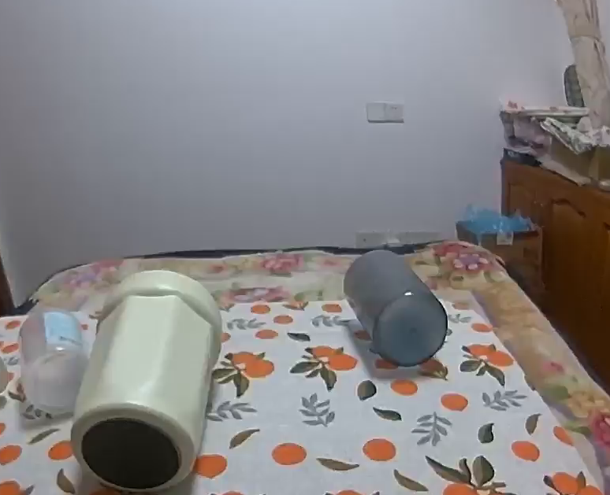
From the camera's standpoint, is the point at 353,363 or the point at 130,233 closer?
the point at 353,363

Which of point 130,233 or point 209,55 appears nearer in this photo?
point 209,55

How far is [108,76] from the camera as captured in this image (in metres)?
1.994

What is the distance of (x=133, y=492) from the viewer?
0.758ft

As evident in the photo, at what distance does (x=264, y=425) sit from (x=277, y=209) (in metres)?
1.973

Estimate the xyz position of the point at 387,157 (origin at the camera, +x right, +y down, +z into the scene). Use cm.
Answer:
(39.1, -42.2, 221.8)

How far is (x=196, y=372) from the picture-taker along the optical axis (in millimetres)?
260

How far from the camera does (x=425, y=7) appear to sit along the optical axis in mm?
2021

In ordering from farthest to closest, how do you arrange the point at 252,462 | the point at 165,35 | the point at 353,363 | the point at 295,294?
the point at 165,35, the point at 295,294, the point at 353,363, the point at 252,462

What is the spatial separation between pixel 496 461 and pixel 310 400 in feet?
0.446

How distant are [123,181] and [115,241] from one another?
0.304 m

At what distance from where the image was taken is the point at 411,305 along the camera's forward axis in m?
0.354

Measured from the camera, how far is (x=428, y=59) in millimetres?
2096

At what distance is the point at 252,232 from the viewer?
2.269m

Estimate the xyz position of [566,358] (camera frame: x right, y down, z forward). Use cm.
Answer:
(54.6, 18.3, 87.4)

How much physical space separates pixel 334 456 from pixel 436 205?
2148 millimetres

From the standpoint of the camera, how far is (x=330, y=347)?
39.9 centimetres

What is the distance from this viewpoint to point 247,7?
196.9 centimetres

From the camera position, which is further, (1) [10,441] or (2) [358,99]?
(2) [358,99]

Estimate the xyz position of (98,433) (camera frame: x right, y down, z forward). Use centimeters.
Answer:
(-10.0, 9.1, 21.0)

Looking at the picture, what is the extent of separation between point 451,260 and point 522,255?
2.147 feet

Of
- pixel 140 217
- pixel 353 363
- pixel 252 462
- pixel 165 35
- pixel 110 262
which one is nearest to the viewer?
pixel 252 462

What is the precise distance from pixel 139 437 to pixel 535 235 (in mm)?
1937
